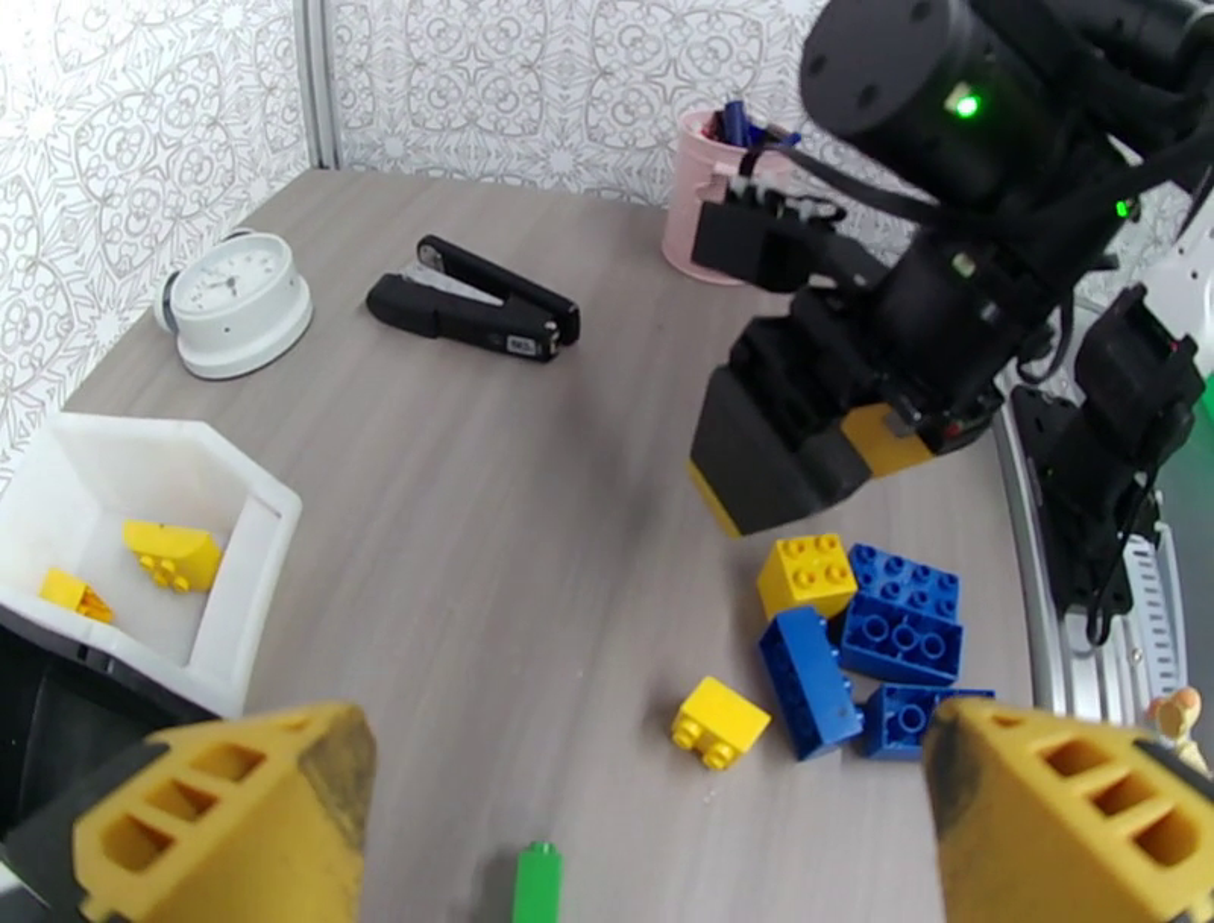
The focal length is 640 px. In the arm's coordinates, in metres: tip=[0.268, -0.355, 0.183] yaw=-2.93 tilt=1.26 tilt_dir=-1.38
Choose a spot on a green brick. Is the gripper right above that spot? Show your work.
Green brick: pixel (534, 884)
Spot straight below the gripper: (611, 860)
Gap right in the image ≈ -0.028 m
Gap up in the image ≈ -0.015 m
Image right, in the arm's axes = (cos(yaw), sin(yaw)) = (cos(-2.93), sin(-2.93)) = (-0.978, -0.210)
Image up, in the arm's axes = (-sin(yaw), cos(yaw)) = (0.210, -0.978)
Move = gap right · image right + gap up · image up = -0.028 · (-0.978, -0.210) + (-0.015) · (0.210, -0.978) = (0.024, 0.021) m
Goal = tip + move = (0.268, -0.355) + (0.024, 0.021) = (0.292, -0.334) m
Distance to move = √(0.024² + 0.021²) = 0.032 m
Lined up (within 0.02 m)? 0.032 ≥ 0.02, so no
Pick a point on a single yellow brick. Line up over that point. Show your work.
Single yellow brick: pixel (721, 721)
Spot straight below the gripper: (611, 860)
Gap right in the image ≈ 0.041 m
Gap up in the image ≈ 0.054 m
Image right, in the arm's axes = (cos(yaw), sin(yaw)) = (cos(-2.93), sin(-2.93)) = (-0.978, -0.210)
Image up, in the arm's axes = (-sin(yaw), cos(yaw)) = (0.210, -0.978)
Move = gap right · image right + gap up · image up = 0.041 · (-0.978, -0.210) + 0.054 · (0.210, -0.978) = (-0.029, -0.061) m
Goal = tip + move = (0.268, -0.355) + (-0.029, -0.061) = (0.239, -0.416) m
Distance to move = √((-0.029)² + (-0.061)²) = 0.068 m
Lined up before moving (within 0.02 m)? 0.068 ≥ 0.02, so no
